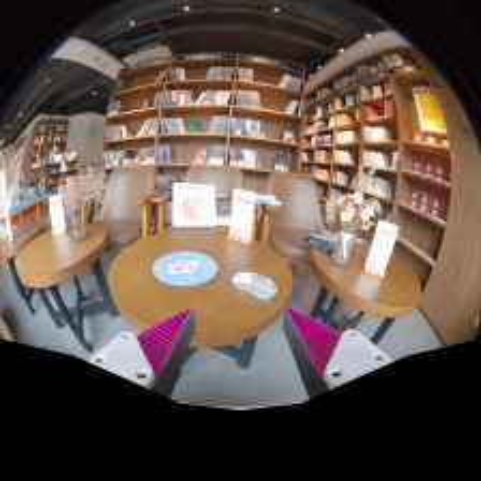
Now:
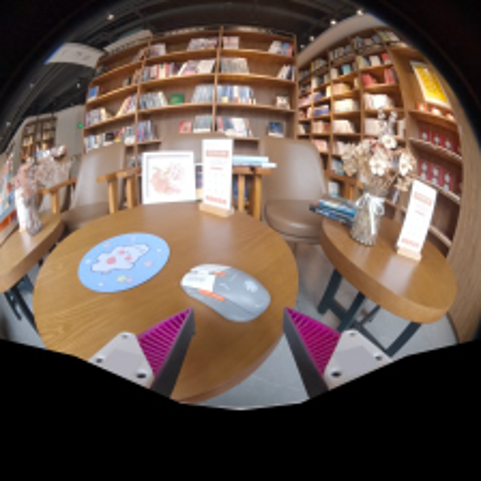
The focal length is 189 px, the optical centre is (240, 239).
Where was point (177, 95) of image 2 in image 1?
[194, 122]
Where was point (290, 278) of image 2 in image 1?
[288, 281]
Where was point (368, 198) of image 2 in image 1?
[342, 235]
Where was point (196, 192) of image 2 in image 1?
[217, 219]
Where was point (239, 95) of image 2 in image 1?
[251, 128]
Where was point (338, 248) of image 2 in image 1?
[319, 267]
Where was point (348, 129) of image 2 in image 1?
[348, 160]
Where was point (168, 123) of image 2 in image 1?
[185, 148]
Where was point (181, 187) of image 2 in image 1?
[204, 215]
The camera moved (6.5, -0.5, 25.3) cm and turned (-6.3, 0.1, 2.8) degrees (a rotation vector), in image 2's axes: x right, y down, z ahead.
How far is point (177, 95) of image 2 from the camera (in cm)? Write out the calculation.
In image 1: (194, 122)
Lens distortion: too large to triangulate
Estimated depth ~ 158.2 cm
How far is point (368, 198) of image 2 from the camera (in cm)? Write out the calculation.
In image 1: (342, 235)
Lens distortion: too large to triangulate
Estimated depth ~ 37.3 cm
